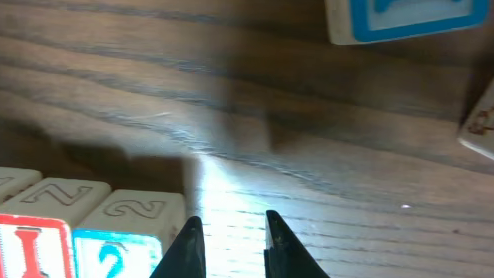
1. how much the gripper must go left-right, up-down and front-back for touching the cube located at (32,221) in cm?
Left by 6.1 centimeters, up by 0.1 centimeters and forward by 0.8 centimeters
